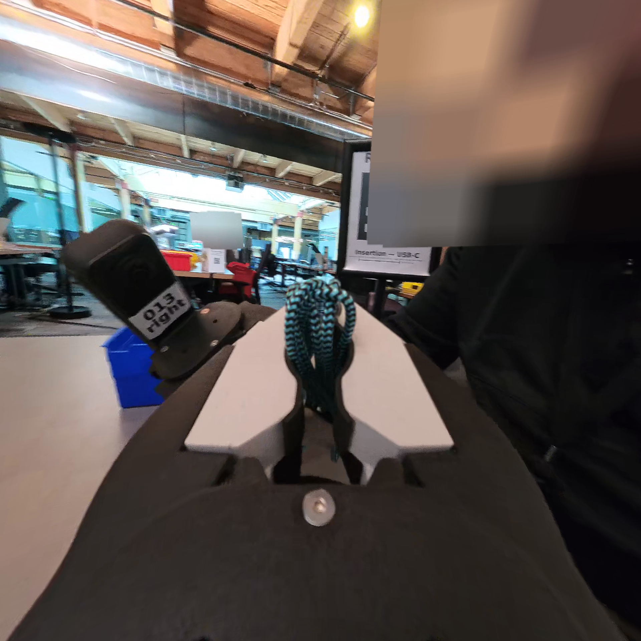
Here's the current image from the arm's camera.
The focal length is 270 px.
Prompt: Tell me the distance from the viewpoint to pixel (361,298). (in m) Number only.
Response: 2.748

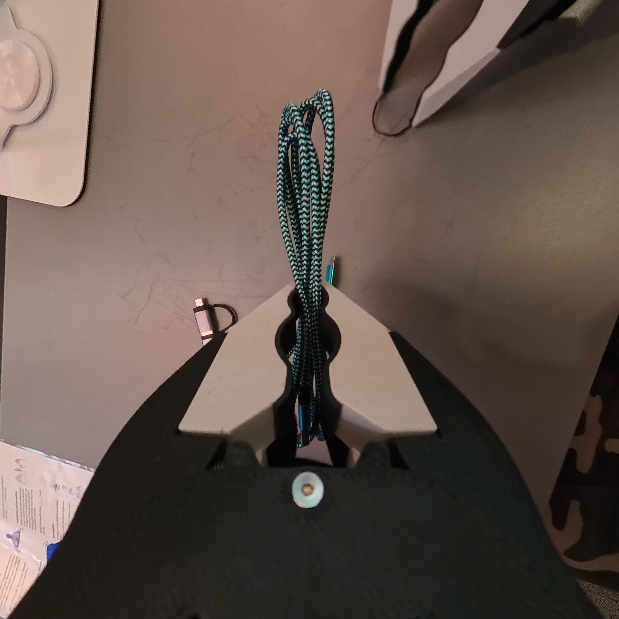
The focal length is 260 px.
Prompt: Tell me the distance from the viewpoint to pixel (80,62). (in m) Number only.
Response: 0.246

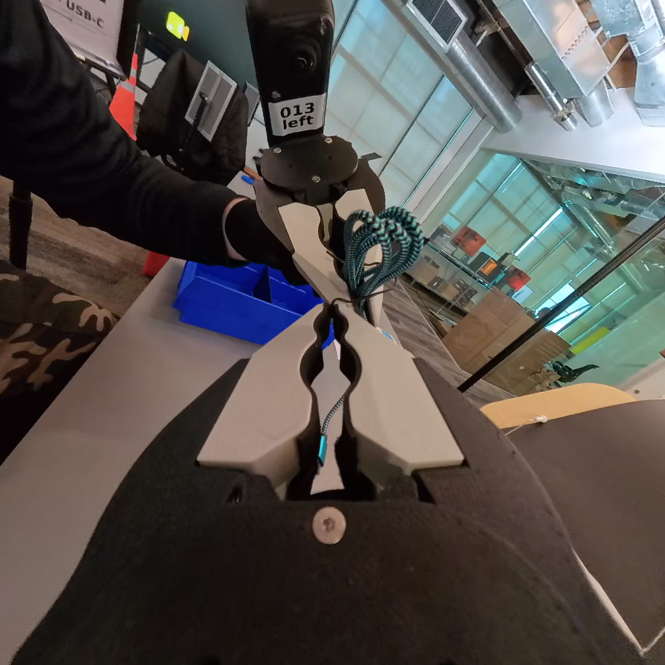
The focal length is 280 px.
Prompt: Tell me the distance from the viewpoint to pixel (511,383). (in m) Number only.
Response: 3.792

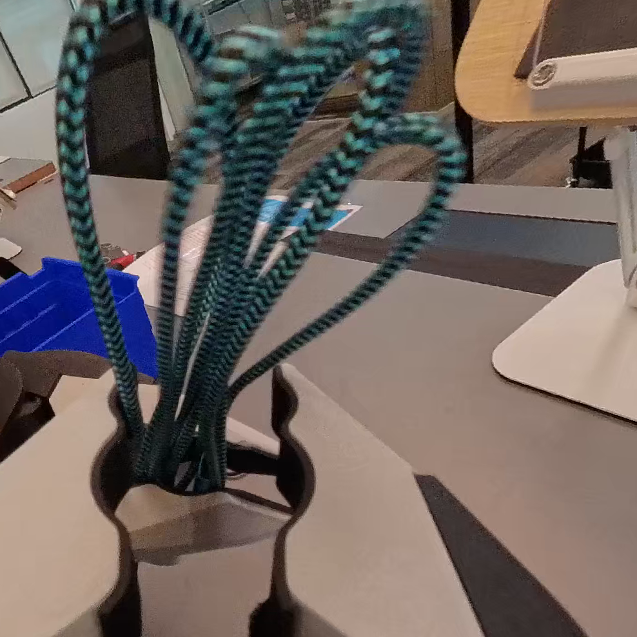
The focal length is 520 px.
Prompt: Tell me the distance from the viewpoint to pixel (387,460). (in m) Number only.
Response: 0.098

